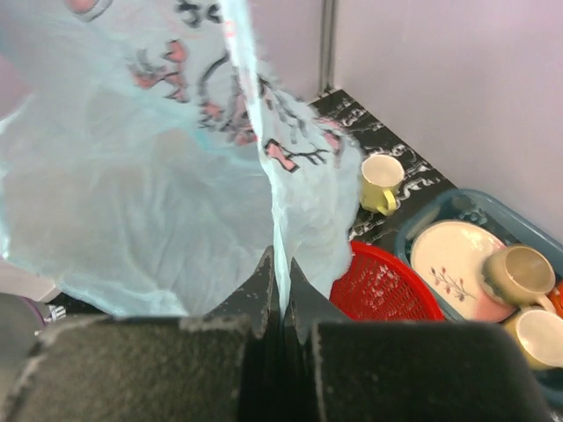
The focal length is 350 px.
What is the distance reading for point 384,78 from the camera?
2.674ft

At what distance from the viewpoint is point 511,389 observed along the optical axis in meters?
0.030

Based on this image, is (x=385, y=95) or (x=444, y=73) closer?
(x=444, y=73)

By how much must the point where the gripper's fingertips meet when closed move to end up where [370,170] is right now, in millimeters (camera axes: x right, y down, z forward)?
(177, -109, 554)

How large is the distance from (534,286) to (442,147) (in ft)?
1.125

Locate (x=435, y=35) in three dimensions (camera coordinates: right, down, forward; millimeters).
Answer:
(281, -335, 638)

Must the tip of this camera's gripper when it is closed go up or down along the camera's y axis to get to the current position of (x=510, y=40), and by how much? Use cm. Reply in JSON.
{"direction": "up", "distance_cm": 29.0}

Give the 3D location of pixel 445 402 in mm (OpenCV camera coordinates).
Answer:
(14, 16, 29)

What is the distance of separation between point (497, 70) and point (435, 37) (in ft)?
0.441

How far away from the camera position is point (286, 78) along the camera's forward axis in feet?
3.033

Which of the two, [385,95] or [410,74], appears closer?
[410,74]

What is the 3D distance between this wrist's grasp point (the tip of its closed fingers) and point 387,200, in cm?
55.3

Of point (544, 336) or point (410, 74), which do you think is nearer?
point (544, 336)

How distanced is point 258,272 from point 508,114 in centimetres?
65.3

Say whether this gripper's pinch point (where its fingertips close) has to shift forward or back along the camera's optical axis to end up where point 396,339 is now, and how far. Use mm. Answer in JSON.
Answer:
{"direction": "back", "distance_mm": 116}

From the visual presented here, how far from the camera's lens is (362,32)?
79.8cm

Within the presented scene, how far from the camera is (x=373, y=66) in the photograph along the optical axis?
0.827m

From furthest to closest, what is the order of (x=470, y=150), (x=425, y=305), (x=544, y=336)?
(x=470, y=150), (x=544, y=336), (x=425, y=305)

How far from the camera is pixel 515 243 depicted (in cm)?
70.2

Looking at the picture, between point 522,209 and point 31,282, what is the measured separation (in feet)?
2.823

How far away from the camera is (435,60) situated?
0.667 meters

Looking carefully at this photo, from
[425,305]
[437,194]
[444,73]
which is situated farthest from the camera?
[437,194]

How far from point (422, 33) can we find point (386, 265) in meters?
0.476

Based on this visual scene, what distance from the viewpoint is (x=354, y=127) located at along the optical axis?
0.907 meters

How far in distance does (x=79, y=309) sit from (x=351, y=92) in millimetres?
831

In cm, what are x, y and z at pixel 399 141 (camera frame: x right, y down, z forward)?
(29.2, -18.7, 87.3)

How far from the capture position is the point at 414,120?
80.3 cm
